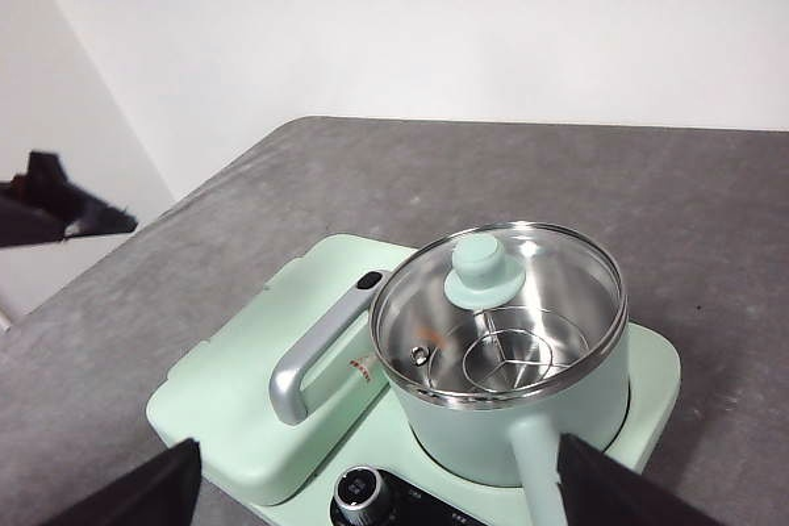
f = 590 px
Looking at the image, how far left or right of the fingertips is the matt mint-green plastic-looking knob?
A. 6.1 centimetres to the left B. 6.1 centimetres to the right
B
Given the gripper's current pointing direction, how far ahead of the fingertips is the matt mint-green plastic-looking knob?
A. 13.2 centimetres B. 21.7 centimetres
B
